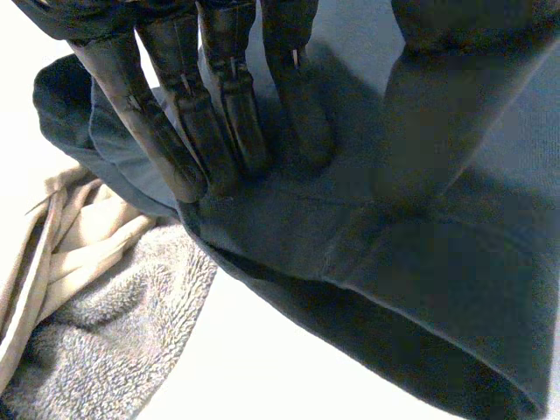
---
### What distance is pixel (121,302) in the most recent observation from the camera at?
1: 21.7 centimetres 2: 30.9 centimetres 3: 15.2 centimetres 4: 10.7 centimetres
1

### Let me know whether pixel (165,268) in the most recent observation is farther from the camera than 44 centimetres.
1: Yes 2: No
2

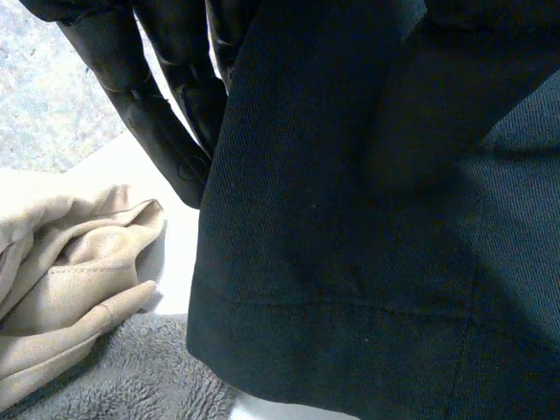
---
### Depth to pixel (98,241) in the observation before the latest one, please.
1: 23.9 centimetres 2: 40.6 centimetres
1

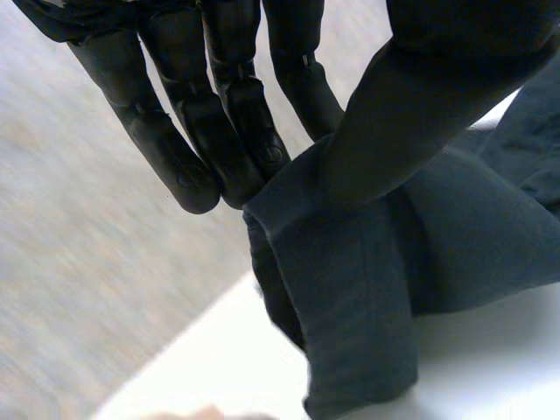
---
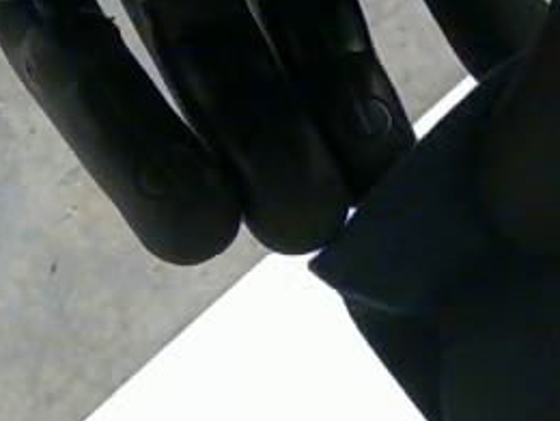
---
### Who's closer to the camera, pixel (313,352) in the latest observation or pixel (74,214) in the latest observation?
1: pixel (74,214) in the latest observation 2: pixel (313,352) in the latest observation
2

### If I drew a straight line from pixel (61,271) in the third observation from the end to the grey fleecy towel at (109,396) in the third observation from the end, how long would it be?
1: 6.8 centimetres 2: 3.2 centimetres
1

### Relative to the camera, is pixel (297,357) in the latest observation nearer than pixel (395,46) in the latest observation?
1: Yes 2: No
1

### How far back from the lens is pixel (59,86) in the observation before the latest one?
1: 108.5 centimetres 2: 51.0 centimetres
2

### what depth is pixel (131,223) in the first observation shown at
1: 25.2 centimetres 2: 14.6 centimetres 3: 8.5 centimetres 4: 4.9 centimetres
1

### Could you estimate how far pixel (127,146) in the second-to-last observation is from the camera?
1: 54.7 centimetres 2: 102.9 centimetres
1

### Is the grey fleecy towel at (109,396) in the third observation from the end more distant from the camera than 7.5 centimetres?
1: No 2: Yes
2

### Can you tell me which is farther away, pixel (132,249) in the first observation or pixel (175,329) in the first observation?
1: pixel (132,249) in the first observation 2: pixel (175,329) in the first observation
1

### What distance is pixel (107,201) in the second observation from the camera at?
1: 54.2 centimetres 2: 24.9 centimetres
2

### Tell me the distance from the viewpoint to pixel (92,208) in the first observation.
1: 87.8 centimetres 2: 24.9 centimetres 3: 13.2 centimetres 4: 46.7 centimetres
2

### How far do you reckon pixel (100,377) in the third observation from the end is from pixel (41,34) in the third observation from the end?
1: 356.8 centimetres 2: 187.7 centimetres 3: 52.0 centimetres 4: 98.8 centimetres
3

